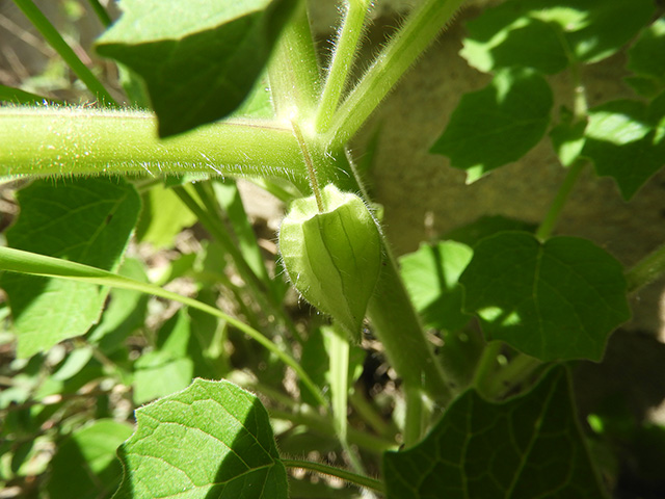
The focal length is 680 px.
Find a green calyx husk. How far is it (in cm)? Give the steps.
Pixel: (334, 255)
Edges: (321, 190), (354, 340)
Span in pixels = sqrt((354 - 321)^2 + (340 - 190)^2) = 154 px
Physical span: about 2.7 cm
Distance from the camera = focal length * physical span / span in pixels = 680 * 2.7 / 154 = 11.9 cm
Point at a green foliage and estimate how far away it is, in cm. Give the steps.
Pixel: (547, 294)
Edges: (463, 273), (628, 317)
Span in pixels = sqrt((628 - 463)^2 + (317 - 273)^2) = 171 px
Physical span: about 3.9 cm
Distance from the camera = focal length * physical span / span in pixels = 680 * 3.9 / 171 = 15.5 cm
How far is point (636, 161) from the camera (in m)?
0.157
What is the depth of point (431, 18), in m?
0.120
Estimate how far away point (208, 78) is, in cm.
8.7
